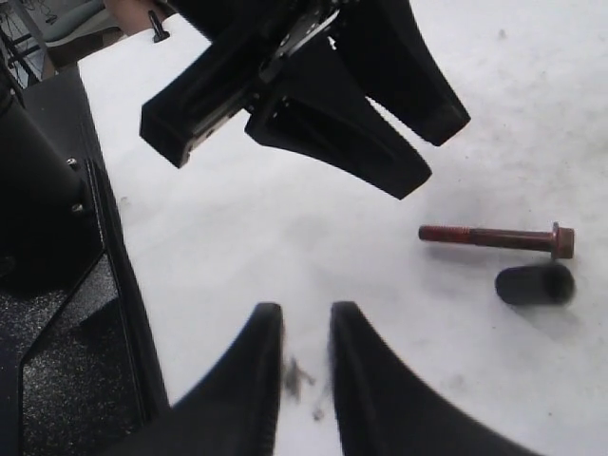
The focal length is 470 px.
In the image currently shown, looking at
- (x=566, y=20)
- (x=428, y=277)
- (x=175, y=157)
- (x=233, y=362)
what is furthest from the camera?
(x=566, y=20)

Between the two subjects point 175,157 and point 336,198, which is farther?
point 336,198

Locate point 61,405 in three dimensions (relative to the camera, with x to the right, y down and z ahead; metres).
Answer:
(-0.131, 0.106, 0.253)

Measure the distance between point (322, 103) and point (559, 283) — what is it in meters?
0.133

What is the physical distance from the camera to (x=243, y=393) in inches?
2.98

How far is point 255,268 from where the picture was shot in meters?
0.291

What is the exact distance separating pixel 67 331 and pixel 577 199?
310 mm

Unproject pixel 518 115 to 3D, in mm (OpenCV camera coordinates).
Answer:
(148, -64, 324)

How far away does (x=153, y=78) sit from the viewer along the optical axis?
0.522 meters

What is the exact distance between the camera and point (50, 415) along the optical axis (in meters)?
0.249

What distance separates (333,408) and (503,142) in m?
0.204

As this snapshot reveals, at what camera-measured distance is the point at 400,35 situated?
202mm

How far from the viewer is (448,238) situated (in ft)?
0.853

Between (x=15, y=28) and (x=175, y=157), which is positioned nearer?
(x=175, y=157)

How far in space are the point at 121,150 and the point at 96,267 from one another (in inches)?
5.82

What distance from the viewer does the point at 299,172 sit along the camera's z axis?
344 millimetres

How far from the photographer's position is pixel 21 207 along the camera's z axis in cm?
33.7

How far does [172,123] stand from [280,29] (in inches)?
2.36

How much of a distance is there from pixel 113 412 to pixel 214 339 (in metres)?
0.061

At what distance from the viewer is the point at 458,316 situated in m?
0.234

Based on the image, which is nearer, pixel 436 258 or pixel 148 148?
pixel 436 258

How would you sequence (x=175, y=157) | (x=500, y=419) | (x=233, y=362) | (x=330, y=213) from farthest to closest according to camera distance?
1. (x=330, y=213)
2. (x=500, y=419)
3. (x=175, y=157)
4. (x=233, y=362)

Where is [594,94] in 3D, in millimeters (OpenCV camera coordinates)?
(197, -77, 319)
